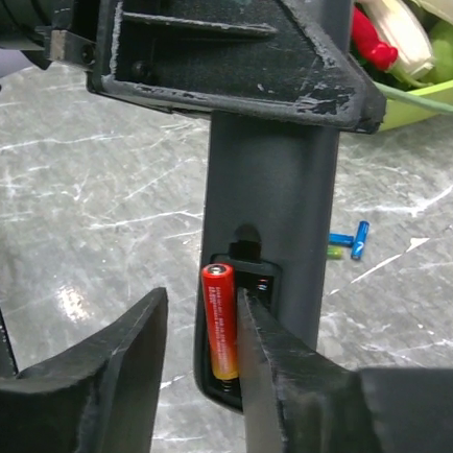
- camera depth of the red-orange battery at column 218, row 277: 136 mm
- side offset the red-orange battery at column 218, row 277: Right 6 mm
